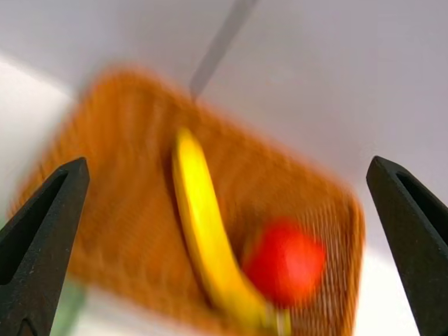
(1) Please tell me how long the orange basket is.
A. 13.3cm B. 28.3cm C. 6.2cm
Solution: B
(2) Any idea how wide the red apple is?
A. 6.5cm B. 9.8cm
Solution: A
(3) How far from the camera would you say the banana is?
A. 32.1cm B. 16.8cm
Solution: A
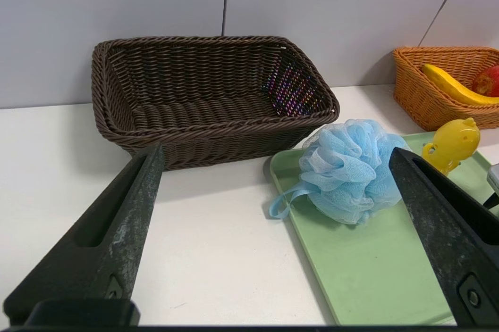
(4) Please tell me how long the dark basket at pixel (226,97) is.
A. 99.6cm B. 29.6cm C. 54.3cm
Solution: B
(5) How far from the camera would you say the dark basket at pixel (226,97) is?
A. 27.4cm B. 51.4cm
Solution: B
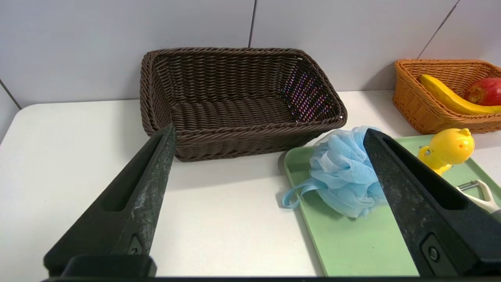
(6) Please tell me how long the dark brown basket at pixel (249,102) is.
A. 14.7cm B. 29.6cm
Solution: B
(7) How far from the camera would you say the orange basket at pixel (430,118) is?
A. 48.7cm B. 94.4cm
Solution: A
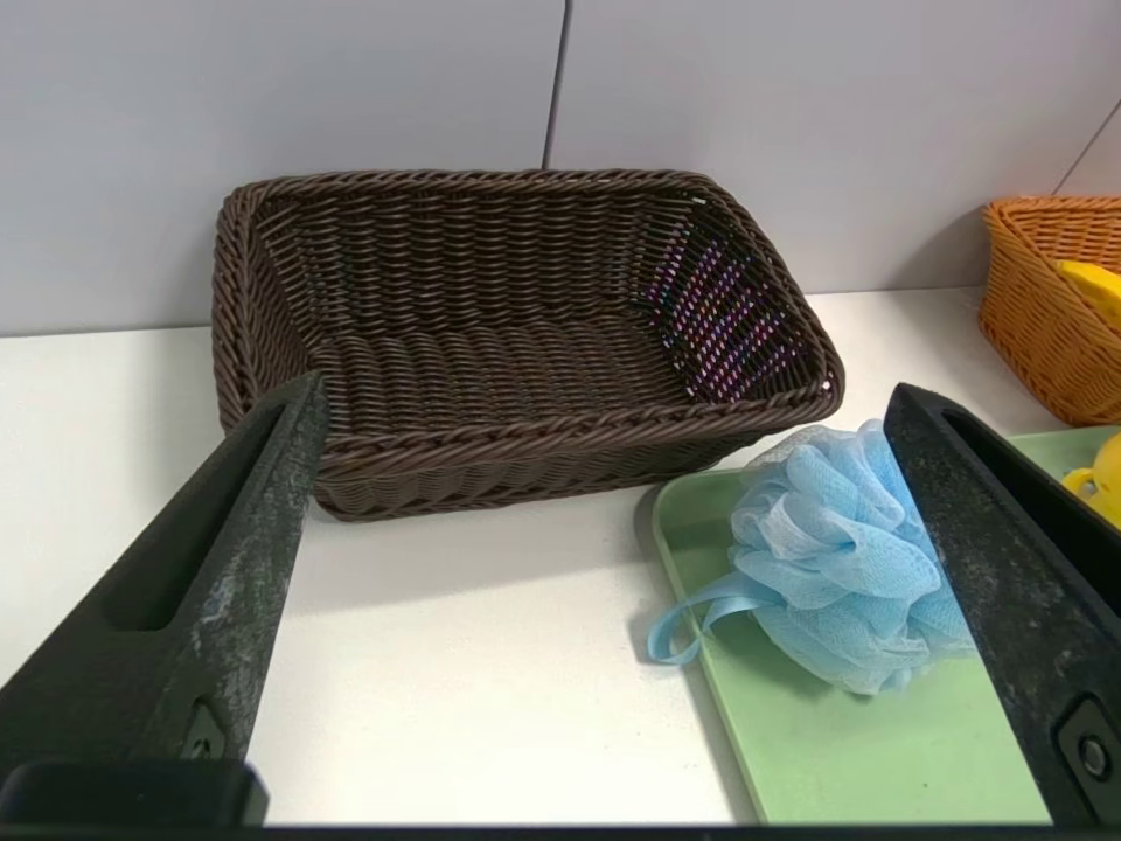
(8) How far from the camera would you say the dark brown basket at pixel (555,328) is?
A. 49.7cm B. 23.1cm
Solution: A
